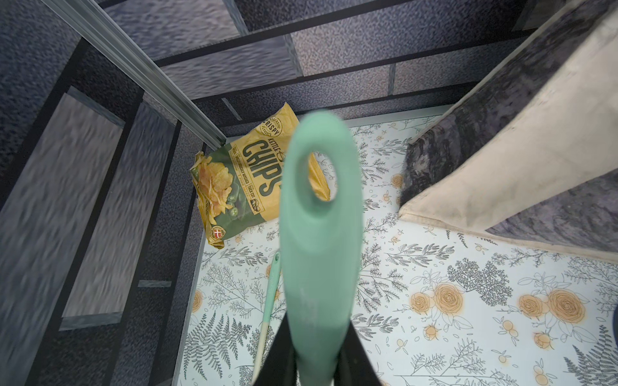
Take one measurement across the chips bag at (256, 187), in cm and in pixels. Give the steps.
Actual span ≈ 17.0 cm
Edge pixels: (231, 142), (274, 218)
Span in pixels = sqrt((274 - 231)^2 + (218 - 142)^2) = 87 px
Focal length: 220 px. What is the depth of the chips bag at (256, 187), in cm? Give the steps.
Distance = focal length * actual span / span in pixels = 220 * 17.0 / 87 = 43.0 cm
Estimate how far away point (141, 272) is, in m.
0.390
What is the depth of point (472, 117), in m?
0.315
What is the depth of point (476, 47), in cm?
36.7
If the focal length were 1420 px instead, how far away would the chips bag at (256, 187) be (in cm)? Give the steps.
Distance = focal length * actual span / span in pixels = 1420 * 17.0 / 87 = 277.5 cm
